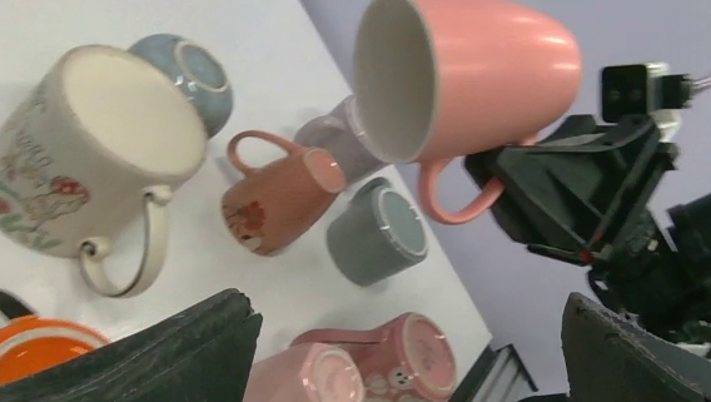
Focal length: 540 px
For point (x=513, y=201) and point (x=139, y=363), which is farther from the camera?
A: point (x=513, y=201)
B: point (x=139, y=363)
A

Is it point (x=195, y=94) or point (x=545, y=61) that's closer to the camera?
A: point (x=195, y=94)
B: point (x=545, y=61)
B

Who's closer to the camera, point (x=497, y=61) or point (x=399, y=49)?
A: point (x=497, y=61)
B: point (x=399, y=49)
A

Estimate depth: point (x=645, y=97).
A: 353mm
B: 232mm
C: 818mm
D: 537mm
A

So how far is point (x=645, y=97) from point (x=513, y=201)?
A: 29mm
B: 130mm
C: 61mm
B

